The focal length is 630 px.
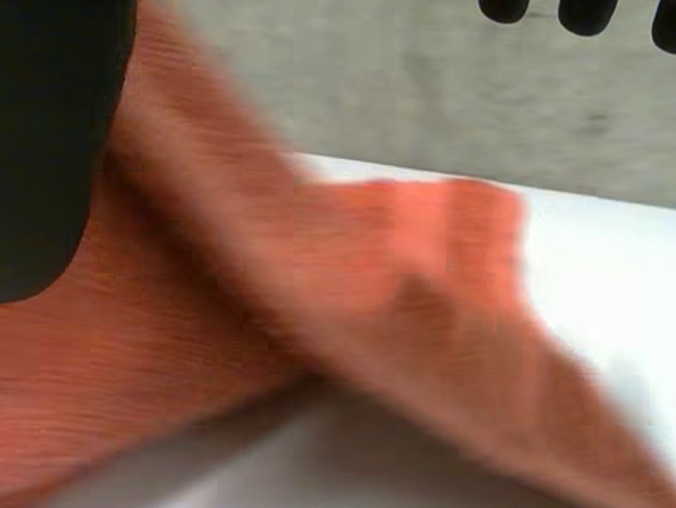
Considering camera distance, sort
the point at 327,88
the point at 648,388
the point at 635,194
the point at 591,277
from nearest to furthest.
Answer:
the point at 648,388 → the point at 591,277 → the point at 635,194 → the point at 327,88

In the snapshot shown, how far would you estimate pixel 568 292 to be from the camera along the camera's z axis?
1.105ft

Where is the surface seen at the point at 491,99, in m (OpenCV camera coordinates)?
(0.157, -0.158, 0.627)

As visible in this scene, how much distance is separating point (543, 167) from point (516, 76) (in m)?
0.095

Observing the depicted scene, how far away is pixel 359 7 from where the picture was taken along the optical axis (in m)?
0.656

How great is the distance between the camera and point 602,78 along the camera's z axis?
577 mm

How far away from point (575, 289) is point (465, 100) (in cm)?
34.5

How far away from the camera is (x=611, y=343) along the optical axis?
0.281 meters

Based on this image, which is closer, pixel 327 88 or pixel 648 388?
pixel 648 388

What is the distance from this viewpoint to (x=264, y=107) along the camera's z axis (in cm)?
73.5

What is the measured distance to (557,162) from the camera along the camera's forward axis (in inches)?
24.28

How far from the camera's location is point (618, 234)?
465 mm

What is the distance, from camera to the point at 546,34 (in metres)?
0.587

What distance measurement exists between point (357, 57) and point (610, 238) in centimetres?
35.2

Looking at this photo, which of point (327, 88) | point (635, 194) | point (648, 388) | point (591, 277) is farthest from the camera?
point (327, 88)

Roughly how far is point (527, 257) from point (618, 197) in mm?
267

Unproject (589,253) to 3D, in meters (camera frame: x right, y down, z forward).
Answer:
(0.170, -0.001, 0.411)

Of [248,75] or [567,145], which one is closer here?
[567,145]

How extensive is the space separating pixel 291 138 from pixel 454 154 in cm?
19.5

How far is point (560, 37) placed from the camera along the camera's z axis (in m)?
0.582

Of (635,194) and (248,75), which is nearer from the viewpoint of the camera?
(635,194)

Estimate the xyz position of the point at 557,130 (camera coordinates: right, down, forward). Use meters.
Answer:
(0.220, -0.123, 0.608)

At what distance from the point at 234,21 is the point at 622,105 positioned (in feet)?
1.429
